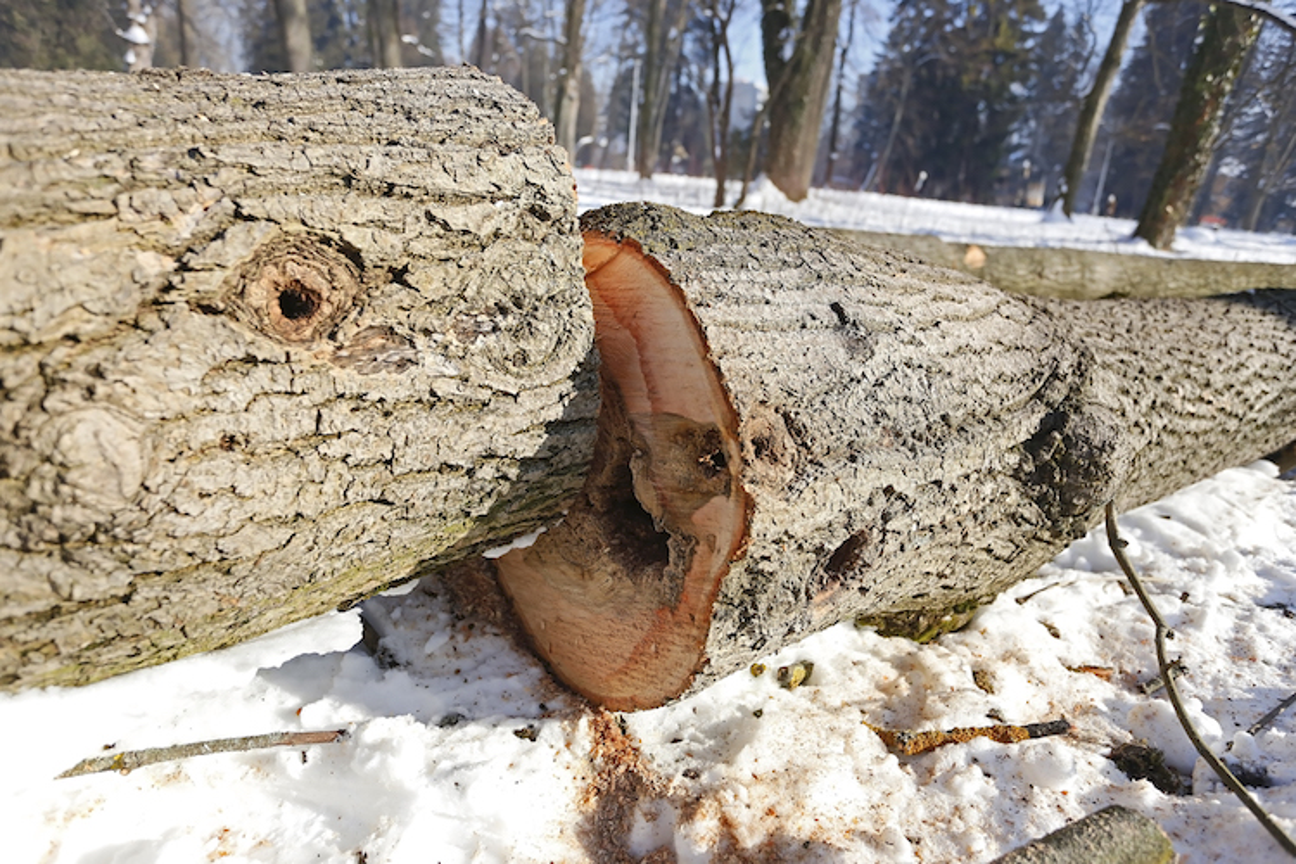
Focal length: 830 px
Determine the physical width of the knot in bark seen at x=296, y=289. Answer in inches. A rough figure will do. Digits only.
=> 3
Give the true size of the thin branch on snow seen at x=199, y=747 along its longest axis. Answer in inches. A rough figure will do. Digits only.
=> 9
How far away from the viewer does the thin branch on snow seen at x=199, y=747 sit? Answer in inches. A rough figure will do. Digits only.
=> 26
